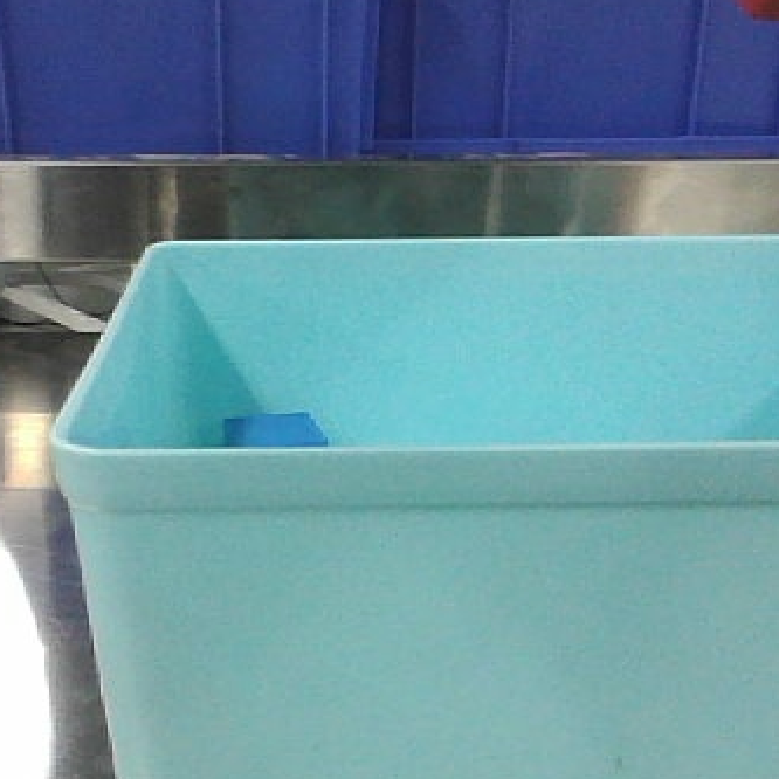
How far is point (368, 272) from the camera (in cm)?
46.8
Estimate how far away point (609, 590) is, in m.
0.265
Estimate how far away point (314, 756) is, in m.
0.283
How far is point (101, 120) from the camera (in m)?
0.747
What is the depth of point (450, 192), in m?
0.682
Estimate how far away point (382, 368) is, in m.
0.478
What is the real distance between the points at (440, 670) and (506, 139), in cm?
66.3
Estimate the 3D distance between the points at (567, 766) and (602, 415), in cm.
23.3
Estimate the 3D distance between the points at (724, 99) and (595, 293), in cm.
47.3
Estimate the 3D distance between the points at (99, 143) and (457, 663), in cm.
58.1
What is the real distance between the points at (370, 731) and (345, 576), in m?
0.043
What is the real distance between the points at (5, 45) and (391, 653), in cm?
60.3
